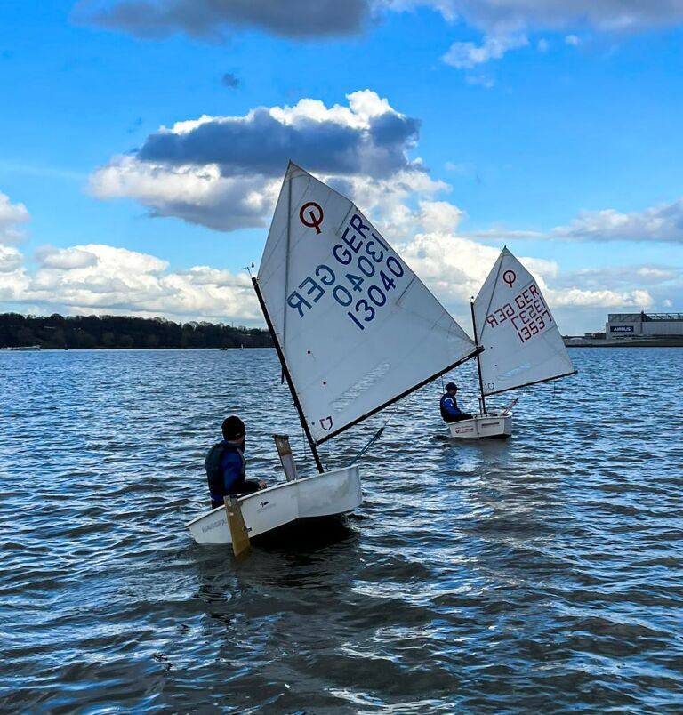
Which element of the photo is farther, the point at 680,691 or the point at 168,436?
the point at 168,436

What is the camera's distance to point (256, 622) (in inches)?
367

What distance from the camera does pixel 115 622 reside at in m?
9.38

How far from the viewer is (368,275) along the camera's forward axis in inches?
526

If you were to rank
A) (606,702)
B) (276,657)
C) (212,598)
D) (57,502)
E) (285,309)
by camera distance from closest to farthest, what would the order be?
(606,702) < (276,657) < (212,598) < (285,309) < (57,502)

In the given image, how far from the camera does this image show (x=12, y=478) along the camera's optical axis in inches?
759

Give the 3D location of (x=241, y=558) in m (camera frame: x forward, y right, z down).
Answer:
(11.78, -1.62, 3.26)

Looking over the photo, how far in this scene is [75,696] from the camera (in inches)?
290

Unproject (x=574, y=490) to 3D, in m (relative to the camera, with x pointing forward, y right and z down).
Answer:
(16.41, 5.26, 3.01)

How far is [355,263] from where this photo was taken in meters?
13.3

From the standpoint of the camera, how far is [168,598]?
33.6 ft

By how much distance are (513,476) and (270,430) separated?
1374cm

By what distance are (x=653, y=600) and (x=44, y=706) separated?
7.37 meters

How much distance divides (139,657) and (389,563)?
4.40m

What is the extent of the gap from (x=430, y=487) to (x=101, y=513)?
7518 mm

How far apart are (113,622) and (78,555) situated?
3.36 m

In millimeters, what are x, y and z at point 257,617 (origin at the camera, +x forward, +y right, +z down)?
(9461, -1096, 3391)

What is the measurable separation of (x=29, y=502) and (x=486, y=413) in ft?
50.1

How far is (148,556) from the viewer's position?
12.2 metres

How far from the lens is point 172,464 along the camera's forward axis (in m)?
21.2

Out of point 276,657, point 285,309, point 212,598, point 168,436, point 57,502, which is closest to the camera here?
point 276,657

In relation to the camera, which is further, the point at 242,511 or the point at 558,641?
the point at 242,511

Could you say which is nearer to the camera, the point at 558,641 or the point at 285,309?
the point at 558,641
